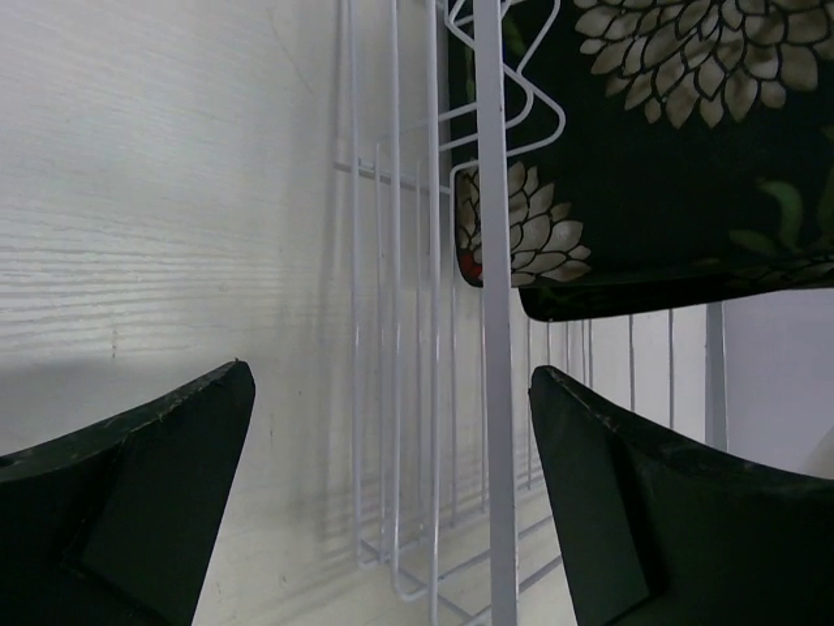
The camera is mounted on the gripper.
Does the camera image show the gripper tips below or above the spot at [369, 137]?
below
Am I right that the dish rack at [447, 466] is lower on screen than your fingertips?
yes
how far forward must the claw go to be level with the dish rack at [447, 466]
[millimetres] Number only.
50
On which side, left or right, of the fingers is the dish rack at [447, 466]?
right
